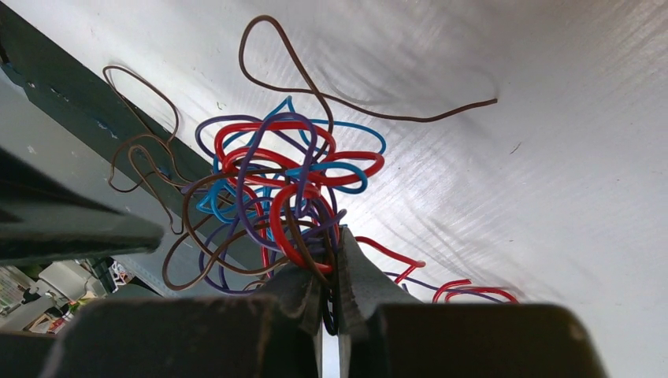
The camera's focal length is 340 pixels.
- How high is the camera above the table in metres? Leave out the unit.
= 0.140
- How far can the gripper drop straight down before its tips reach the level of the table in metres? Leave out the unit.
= 0.058
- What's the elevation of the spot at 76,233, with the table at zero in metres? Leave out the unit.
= 0.123
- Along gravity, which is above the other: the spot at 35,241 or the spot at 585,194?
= spot at 35,241
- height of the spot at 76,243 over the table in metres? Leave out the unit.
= 0.125
